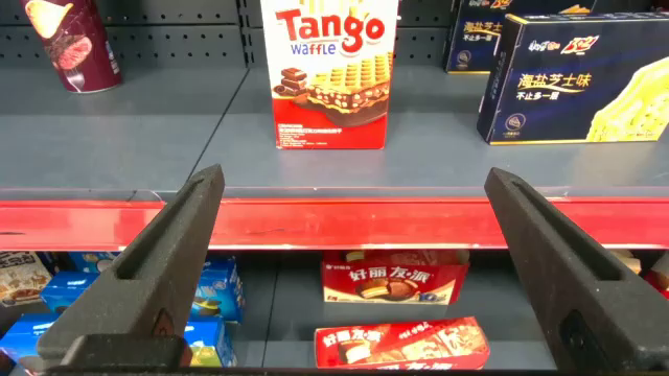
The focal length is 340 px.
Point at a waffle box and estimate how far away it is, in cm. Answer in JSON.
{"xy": [328, 37], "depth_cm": 27.4}
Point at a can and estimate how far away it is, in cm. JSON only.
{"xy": [66, 20], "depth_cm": 37.6}
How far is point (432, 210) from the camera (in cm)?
27.6
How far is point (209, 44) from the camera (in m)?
0.49
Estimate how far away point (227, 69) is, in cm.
49.9
